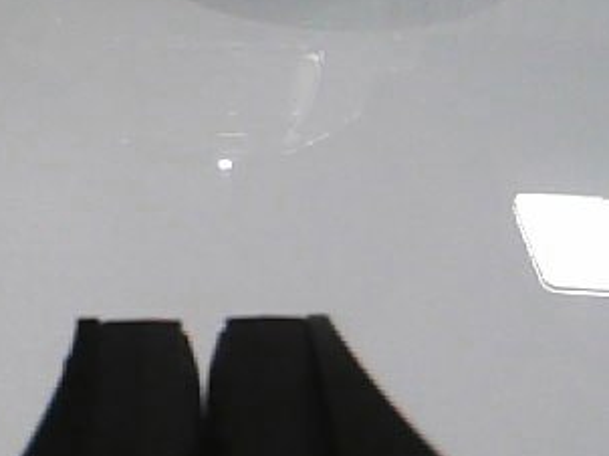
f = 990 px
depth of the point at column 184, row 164 0.408 m
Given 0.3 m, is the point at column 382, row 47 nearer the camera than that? No
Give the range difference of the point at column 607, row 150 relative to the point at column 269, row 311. 0.109 m
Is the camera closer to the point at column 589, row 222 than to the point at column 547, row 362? No
